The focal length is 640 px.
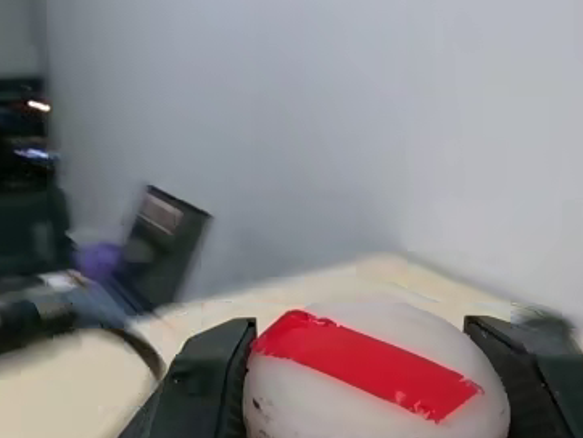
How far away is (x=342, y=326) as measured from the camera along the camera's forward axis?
0.087 meters

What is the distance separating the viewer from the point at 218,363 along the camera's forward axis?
7.9 cm

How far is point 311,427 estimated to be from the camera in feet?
0.242

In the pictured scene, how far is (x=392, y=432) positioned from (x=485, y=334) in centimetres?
2.6

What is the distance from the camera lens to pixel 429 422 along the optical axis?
7.3 centimetres

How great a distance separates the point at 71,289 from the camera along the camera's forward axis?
18.6 centimetres

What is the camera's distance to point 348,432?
7.2 cm

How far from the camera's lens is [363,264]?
954mm

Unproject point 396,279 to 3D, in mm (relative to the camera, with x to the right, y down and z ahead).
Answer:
(149, 87, 888)

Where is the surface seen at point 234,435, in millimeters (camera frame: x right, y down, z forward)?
(-7, 26, 72)

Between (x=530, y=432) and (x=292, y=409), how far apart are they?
2.9cm

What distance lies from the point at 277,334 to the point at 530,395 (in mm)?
34

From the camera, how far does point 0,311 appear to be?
6.60 inches

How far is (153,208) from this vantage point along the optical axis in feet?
4.043

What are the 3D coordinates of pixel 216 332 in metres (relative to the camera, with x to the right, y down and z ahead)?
(-0.011, 0.017, 0.091)
